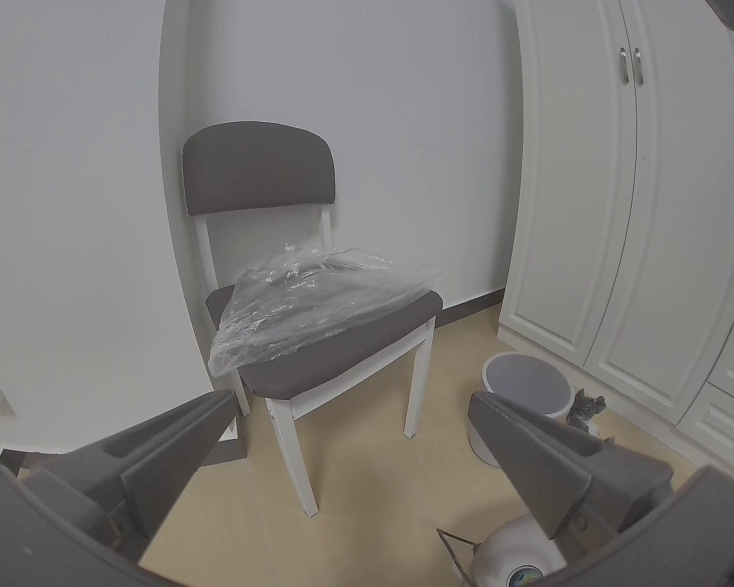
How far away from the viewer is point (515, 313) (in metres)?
0.99

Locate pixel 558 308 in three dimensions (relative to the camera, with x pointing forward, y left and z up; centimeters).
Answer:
(80.8, -68.6, -6.6)

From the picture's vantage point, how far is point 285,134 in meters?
0.53

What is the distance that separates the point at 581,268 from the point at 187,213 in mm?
1127

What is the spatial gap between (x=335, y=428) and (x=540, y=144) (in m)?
1.13

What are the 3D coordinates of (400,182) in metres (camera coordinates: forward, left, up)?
(0.824, -0.119, 0.376)

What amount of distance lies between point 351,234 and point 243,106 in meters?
0.49

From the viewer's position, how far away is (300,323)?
0.34 m

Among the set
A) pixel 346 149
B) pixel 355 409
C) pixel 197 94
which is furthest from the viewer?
pixel 355 409

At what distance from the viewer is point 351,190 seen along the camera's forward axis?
756 millimetres

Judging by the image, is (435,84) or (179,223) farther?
(435,84)

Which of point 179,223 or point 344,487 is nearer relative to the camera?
point 179,223

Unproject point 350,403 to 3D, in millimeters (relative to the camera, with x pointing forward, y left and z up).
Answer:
(799, 51, -354)

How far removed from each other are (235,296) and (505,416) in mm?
358

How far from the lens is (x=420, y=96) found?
2.385 ft

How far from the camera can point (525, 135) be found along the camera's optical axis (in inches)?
28.85

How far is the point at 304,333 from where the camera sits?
1.092 feet

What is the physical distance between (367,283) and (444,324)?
0.88m

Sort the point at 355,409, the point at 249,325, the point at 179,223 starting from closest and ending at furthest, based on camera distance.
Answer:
the point at 249,325, the point at 179,223, the point at 355,409

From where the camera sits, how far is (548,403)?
0.57 meters

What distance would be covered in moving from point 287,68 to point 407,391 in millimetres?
1052

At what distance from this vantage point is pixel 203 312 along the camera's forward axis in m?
0.52

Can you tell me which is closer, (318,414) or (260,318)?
(260,318)
